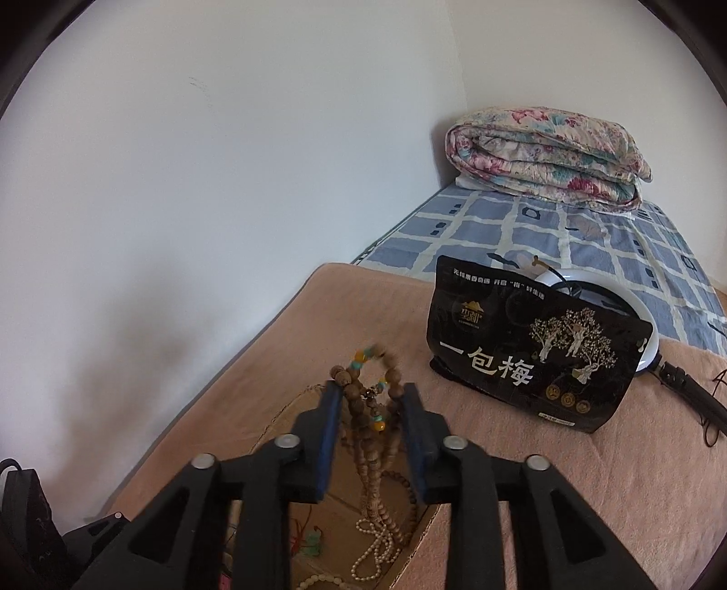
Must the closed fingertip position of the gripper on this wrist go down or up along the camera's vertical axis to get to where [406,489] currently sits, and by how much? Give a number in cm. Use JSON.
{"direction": "down", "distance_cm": 13.5}

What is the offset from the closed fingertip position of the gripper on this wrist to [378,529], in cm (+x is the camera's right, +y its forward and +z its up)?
(1.1, 7.9, -16.7)

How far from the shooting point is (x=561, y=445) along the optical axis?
0.749 feet

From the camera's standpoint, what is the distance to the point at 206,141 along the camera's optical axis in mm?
293

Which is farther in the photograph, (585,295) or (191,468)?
(585,295)

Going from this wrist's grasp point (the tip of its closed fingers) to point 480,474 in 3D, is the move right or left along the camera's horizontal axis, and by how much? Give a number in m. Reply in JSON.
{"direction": "right", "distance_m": 0.030}

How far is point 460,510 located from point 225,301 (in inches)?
17.27

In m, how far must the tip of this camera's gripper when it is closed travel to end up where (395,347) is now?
0.265

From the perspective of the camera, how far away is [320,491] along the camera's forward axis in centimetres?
6.5

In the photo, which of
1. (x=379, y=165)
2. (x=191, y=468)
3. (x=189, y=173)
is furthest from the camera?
(x=379, y=165)

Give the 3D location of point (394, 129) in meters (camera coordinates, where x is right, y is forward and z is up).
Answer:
(0.077, 0.632, 0.503)

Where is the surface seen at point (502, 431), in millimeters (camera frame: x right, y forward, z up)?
(152, 265, -129)

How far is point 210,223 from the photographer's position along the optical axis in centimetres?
34.8

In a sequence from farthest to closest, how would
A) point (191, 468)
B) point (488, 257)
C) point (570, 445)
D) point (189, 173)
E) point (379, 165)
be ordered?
1. point (379, 165)
2. point (488, 257)
3. point (189, 173)
4. point (570, 445)
5. point (191, 468)

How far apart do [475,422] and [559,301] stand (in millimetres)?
161

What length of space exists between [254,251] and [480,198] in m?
0.728

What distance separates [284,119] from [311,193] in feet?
0.516

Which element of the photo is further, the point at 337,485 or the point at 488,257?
the point at 488,257

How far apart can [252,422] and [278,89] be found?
53.0cm

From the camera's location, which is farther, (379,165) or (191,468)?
(379,165)

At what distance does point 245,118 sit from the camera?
0.326 m

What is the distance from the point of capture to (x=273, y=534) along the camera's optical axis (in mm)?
44

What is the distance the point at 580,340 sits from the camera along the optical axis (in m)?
0.203

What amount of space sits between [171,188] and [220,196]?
0.270ft

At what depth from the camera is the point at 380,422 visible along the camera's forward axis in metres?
0.117

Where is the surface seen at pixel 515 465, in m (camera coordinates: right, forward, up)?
(0.046, 0.068, -0.047)

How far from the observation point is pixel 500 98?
896 mm
